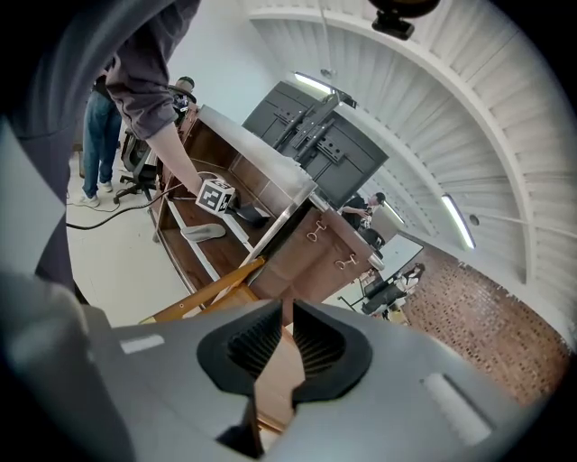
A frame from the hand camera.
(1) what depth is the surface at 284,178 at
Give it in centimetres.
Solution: 37.0 cm
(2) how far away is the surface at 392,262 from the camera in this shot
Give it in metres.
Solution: 2.066 m
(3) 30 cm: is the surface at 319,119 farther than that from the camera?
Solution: yes
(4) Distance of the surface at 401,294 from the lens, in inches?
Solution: 89.4 in
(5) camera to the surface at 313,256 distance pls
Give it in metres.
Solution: 0.400 m
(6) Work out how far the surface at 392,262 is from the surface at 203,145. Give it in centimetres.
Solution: 293.0 cm
